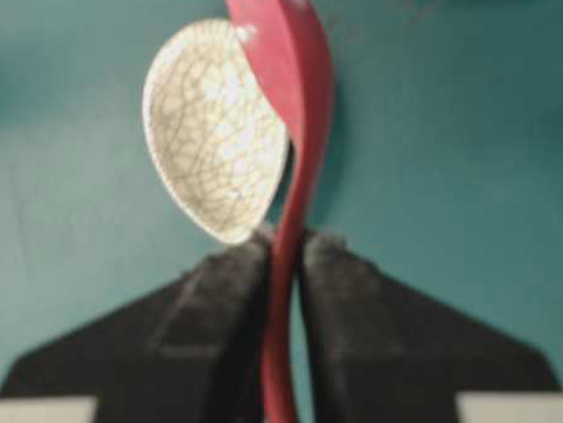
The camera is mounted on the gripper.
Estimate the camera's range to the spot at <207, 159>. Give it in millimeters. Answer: 334 mm
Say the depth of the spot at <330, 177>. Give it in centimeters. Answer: 32.8 cm
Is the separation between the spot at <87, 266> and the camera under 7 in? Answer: Nope
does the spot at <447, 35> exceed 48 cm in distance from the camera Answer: Nope
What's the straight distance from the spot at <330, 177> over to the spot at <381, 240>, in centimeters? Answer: 3.3 cm
